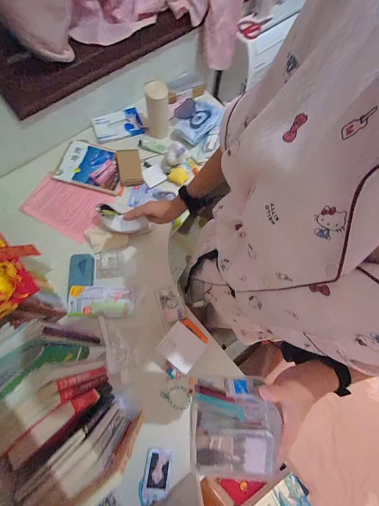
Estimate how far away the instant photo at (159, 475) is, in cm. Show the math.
Edges: (160, 448), (154, 495)
Physical size ≈ 13.0 cm
Size in pixels = sqrt((160 - 154)^2 + (495 - 448)^2) = 47 px
Focal length ≈ 200 px
Distance = focal length * physical size / size in pixels = 200 * 13.0 / 47 = 55.3 cm
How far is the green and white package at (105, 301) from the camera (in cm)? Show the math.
Edges: (68, 300), (134, 303)
Physical size ≈ 21.1 cm
Size in pixels = sqrt((134 - 68)^2 + (303 - 300)^2) = 66 px
Distance = focal length * physical size / size in pixels = 200 * 21.1 / 66 = 63.9 cm
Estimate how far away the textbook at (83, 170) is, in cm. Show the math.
Edges: (54, 171), (121, 188)
Physical size ≈ 26.1 cm
Size in pixels = sqrt((121 - 54)^2 + (188 - 171)^2) = 69 px
Distance = focal length * physical size / size in pixels = 200 * 26.1 / 69 = 75.7 cm
